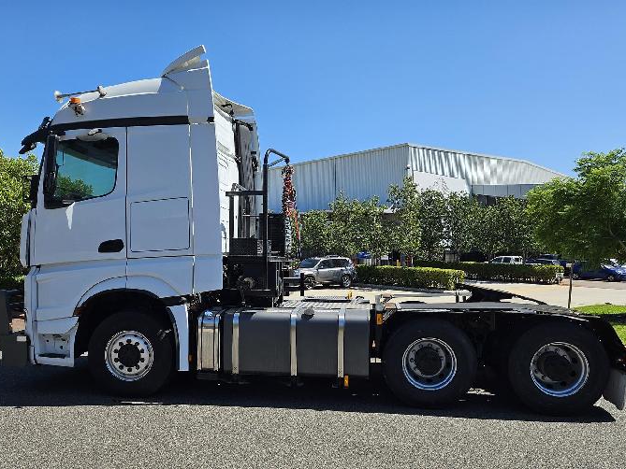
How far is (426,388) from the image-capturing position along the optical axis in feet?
20.9

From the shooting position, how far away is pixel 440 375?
21.0 feet

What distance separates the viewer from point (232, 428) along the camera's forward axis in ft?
18.3

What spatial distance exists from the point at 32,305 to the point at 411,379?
4531 millimetres

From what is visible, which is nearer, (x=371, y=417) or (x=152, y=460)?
(x=152, y=460)

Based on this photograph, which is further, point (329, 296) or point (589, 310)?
point (589, 310)

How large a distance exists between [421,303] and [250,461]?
10.4 feet

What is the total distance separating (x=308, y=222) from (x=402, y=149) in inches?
1005

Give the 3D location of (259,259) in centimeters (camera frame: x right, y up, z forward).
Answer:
(-66, -30, 712)

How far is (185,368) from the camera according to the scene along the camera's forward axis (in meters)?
6.65

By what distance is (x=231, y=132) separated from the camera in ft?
26.2

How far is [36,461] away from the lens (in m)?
4.63

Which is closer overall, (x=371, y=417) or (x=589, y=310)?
(x=371, y=417)

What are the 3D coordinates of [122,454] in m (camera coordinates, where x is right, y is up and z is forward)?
(-1.58, -1.83, 4.80)

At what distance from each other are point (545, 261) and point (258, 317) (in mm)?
42584

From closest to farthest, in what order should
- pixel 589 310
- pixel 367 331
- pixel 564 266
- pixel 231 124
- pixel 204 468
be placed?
pixel 204 468, pixel 367 331, pixel 231 124, pixel 589 310, pixel 564 266

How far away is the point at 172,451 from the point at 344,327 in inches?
94.0

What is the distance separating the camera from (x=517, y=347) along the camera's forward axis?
6.36 metres

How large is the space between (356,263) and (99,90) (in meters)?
30.3

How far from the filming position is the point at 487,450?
5.00 meters

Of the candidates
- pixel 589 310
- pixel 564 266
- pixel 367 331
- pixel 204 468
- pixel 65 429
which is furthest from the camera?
pixel 564 266

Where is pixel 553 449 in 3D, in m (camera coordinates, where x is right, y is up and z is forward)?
(2.09, -1.87, 5.07)

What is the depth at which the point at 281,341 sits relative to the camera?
660 cm
